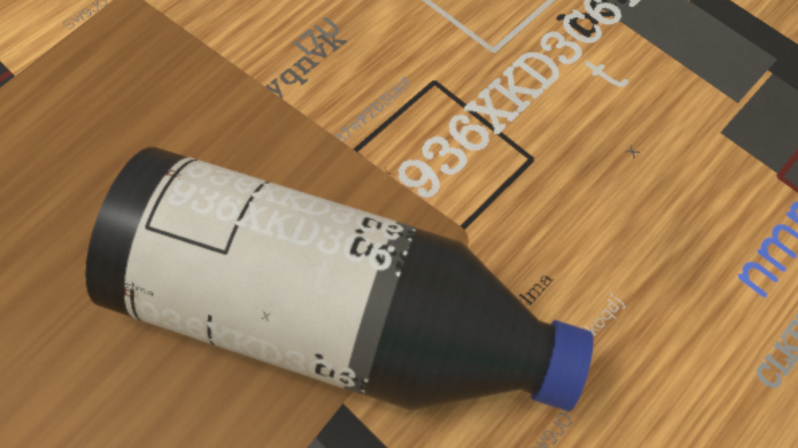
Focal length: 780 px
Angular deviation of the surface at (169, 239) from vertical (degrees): 70 degrees
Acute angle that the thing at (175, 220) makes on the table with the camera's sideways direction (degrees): 17 degrees
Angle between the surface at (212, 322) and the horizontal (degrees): 65 degrees
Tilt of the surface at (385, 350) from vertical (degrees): 46 degrees
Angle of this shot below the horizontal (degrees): 64 degrees
